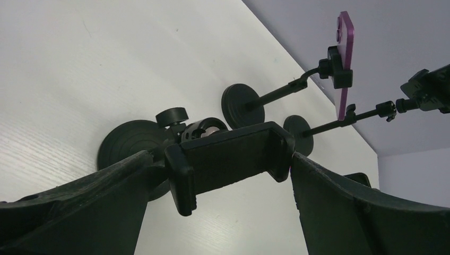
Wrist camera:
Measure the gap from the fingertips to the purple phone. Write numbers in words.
Twenty-three centimetres
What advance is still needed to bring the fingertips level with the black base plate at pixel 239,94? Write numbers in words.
Twenty-seven centimetres
